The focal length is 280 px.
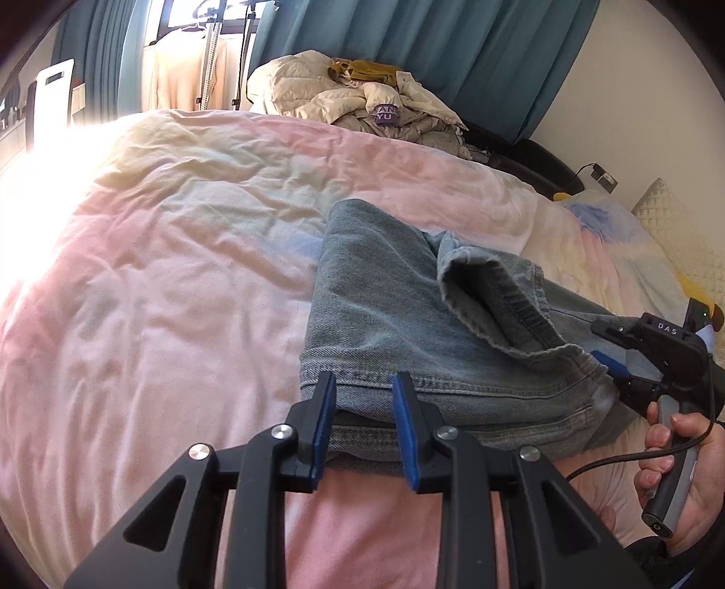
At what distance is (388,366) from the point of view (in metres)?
0.159

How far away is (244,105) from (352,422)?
1226mm

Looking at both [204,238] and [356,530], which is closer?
[356,530]

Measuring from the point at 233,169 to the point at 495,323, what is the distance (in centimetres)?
34.0

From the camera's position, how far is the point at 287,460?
2.77 inches

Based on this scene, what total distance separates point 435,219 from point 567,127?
1683mm

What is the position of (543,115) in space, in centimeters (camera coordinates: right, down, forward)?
(121.1, -129.4, 121.3)

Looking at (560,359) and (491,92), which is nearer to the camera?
(560,359)

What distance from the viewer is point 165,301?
177 mm

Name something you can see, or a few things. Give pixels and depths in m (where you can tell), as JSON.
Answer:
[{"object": "waffle-textured pillow", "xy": [680, 226]}, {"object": "bed before teal curtains", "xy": [453, 41]}, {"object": "pink bedsheet", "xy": [158, 295], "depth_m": 0.178}]

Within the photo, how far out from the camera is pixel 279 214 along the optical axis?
281 millimetres

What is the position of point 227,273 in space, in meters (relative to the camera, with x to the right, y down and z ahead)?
(-0.112, -0.030, 0.213)

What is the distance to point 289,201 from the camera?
298 millimetres

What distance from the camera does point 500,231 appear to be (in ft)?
1.338

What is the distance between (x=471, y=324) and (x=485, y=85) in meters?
1.701

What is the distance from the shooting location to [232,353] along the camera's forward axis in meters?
0.173

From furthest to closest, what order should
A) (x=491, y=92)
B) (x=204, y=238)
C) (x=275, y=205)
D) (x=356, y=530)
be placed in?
(x=491, y=92) > (x=275, y=205) > (x=204, y=238) > (x=356, y=530)

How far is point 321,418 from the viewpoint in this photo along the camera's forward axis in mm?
87
